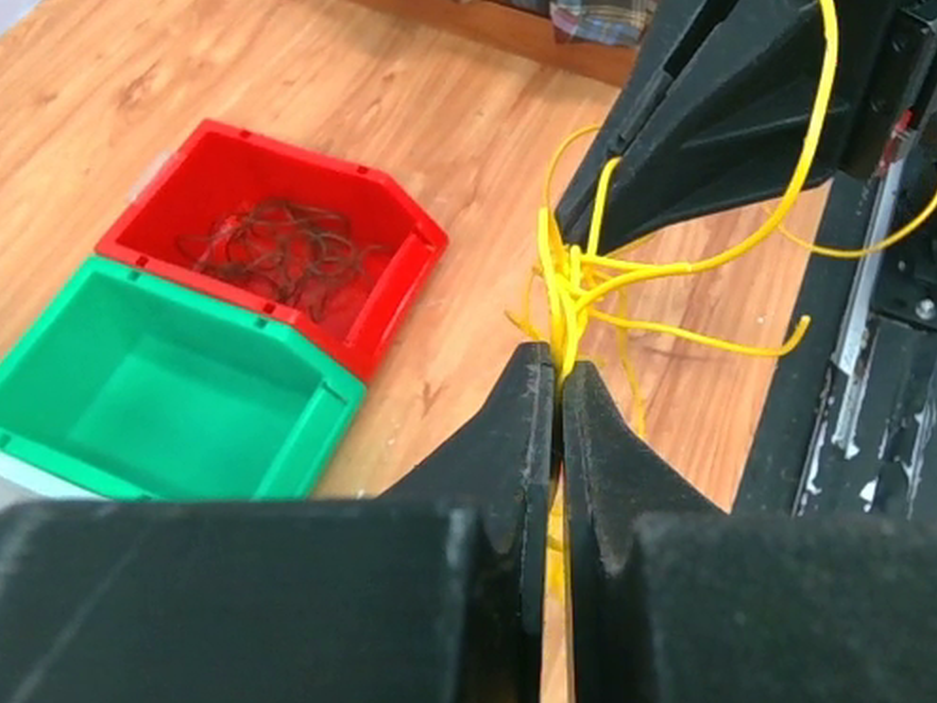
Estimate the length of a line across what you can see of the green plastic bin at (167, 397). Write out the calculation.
Real size ≈ 18.4 cm
Opposite edges: (17, 345), (327, 459)
Size in the image = √((327 - 17)² + (459 - 345)²) = 330 px
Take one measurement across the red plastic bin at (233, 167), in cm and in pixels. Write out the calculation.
Real size ≈ 18.4 cm
Opposite edges: (157, 173), (414, 297)
Size in the image = √((414 - 157)² + (297 - 173)²) = 285 px
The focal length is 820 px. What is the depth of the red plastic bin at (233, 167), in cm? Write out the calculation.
Depth = focal length · real size / size in the image = 820 · 18.4 / 285 = 52.9 cm
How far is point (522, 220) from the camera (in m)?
0.608
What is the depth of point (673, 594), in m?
0.033
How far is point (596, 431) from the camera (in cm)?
10.4
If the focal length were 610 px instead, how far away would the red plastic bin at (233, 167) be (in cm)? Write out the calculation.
Depth = focal length · real size / size in the image = 610 · 18.4 / 285 = 39.4 cm
